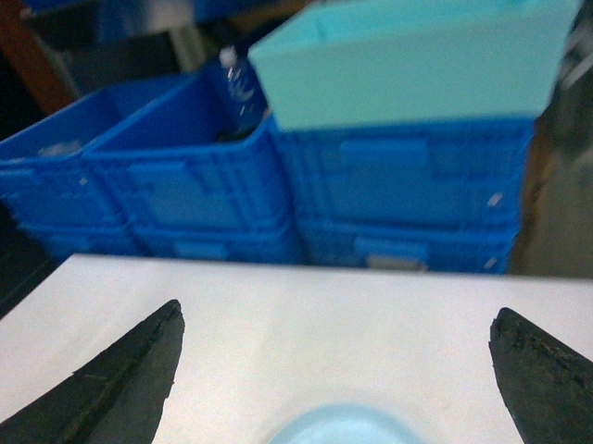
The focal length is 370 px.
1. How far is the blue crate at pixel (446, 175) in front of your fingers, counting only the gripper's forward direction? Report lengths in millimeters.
About 354 mm.
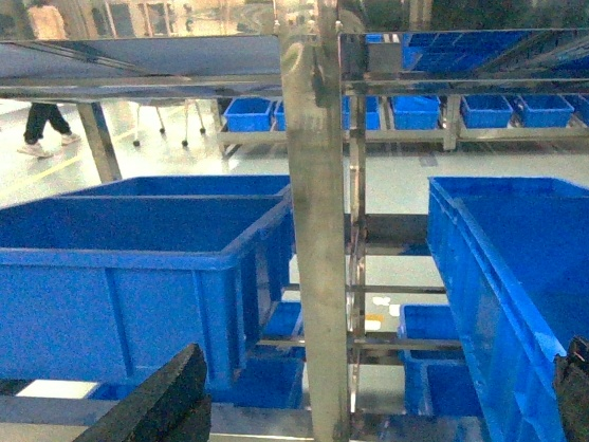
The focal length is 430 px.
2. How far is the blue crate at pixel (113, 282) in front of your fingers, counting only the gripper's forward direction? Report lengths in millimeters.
About 309 mm.
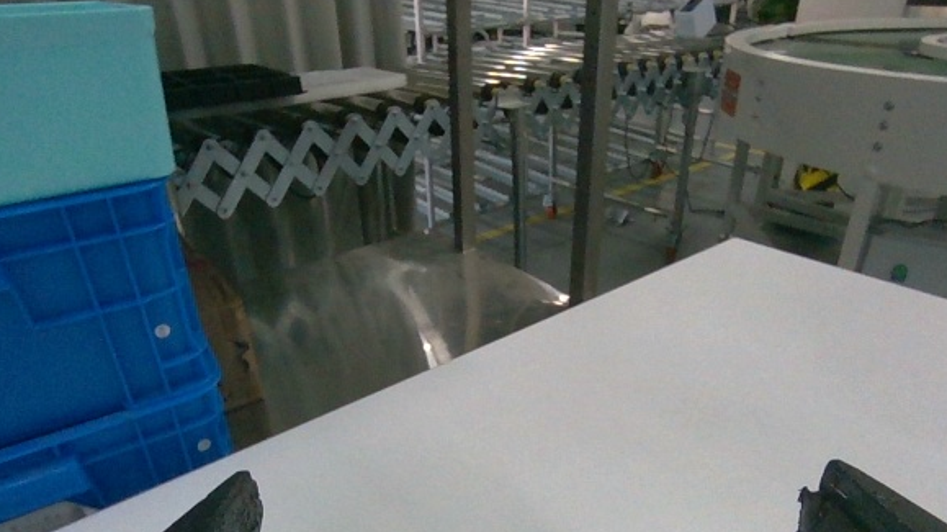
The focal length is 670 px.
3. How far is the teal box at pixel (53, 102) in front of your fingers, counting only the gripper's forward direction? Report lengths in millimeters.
About 338 mm.
